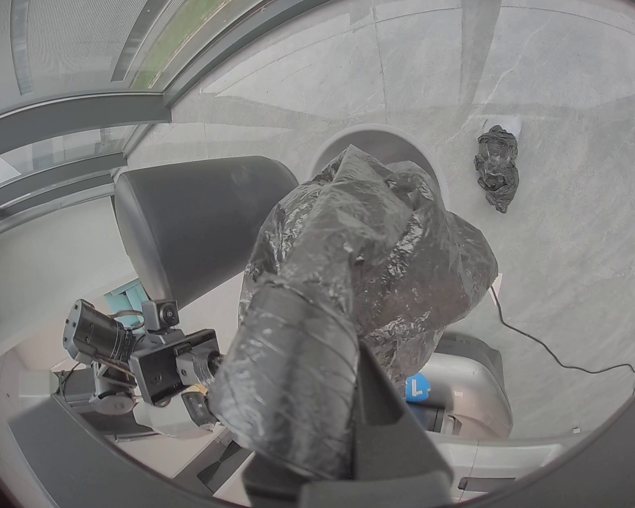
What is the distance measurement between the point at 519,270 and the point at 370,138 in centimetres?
48.9

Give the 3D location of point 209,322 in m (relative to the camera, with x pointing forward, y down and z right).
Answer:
(1.515, 0.524, -0.820)

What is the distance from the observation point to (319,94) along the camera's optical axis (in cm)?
48.5

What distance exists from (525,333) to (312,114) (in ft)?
2.91

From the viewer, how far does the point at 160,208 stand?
0.33m

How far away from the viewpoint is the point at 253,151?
0.69 metres

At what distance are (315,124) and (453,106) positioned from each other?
364 millimetres

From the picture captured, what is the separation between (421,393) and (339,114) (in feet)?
2.28

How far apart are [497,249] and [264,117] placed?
78.7cm

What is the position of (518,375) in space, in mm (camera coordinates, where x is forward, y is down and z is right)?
(479, 442, 661)

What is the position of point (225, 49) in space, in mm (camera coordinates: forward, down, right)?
(529, -714, -362)

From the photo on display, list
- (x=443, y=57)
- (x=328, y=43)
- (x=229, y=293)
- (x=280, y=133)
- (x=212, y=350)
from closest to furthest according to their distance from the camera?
1. (x=212, y=350)
2. (x=443, y=57)
3. (x=328, y=43)
4. (x=280, y=133)
5. (x=229, y=293)

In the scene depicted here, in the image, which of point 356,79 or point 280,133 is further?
point 280,133

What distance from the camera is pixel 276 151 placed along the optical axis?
0.64 m

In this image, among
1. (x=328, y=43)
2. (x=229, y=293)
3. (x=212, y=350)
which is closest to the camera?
(x=212, y=350)

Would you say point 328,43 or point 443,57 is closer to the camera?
point 443,57

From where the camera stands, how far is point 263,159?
575 millimetres

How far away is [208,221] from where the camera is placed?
395mm

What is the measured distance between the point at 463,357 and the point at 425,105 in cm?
54.7

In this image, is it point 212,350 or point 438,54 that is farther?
point 438,54

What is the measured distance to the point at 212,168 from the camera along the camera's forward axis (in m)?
0.43

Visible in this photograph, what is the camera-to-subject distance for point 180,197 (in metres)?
0.36

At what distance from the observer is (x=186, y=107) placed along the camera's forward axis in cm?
82.6
